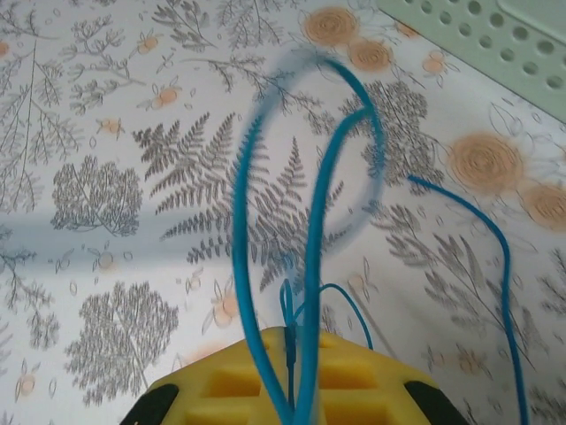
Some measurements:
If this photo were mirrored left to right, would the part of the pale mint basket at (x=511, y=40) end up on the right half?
no

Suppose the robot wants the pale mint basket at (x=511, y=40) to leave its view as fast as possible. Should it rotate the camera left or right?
left

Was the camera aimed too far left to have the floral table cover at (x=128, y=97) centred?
no

